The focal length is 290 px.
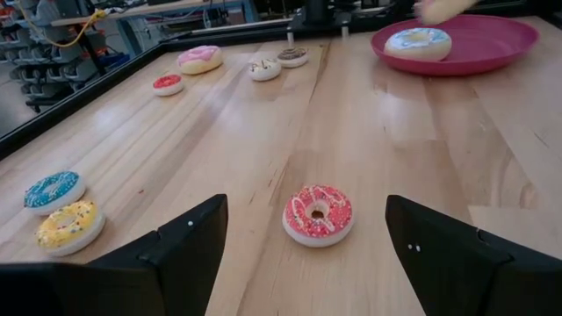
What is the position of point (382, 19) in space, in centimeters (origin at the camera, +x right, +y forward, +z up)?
(17.7, 50.6, 25.3)

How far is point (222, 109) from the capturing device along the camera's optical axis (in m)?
0.37

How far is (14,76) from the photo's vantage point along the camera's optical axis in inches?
111.47

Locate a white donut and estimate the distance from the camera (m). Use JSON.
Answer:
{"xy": [417, 42], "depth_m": 0.359}

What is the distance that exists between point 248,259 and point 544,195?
0.668 ft

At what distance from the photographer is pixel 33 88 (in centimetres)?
287.5

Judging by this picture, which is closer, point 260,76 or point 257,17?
point 260,76

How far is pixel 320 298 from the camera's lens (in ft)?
0.53

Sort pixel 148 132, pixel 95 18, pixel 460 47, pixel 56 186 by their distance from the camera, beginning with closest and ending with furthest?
pixel 56 186
pixel 148 132
pixel 460 47
pixel 95 18

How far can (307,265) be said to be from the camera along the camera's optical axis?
7.00 inches

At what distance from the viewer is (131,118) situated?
0.40 metres

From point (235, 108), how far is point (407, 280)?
28.0 cm

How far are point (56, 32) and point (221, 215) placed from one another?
121.89 inches

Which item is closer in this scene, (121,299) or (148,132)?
(121,299)

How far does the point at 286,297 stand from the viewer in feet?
0.54

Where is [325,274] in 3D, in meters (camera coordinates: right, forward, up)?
(0.025, 0.171, -0.068)

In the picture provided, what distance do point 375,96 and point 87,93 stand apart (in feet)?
1.54

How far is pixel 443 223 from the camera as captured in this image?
0.08m
